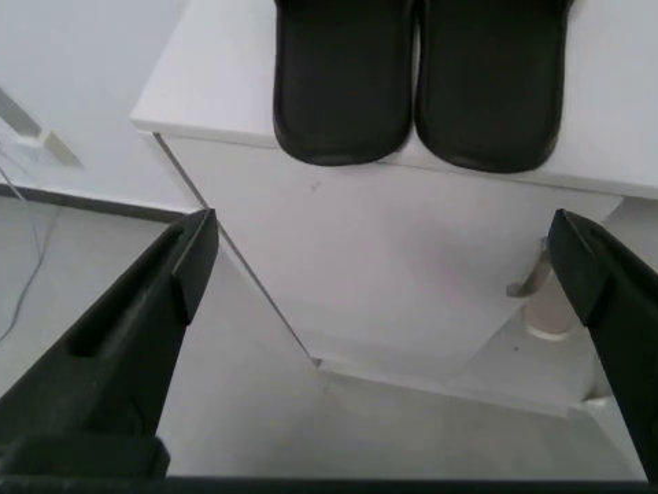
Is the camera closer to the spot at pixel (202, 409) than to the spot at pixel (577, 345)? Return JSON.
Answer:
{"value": false}
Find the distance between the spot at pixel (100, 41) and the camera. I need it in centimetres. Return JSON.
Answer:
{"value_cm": 66.0}
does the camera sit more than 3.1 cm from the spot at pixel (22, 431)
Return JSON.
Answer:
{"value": true}
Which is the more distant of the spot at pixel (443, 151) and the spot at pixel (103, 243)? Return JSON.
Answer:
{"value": "spot at pixel (103, 243)"}
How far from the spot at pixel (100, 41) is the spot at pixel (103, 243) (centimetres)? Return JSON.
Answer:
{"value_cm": 66.3}
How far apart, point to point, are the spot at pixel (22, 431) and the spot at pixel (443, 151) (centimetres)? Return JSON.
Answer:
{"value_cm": 20.7}
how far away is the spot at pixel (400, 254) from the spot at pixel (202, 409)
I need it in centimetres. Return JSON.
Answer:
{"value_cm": 84.0}
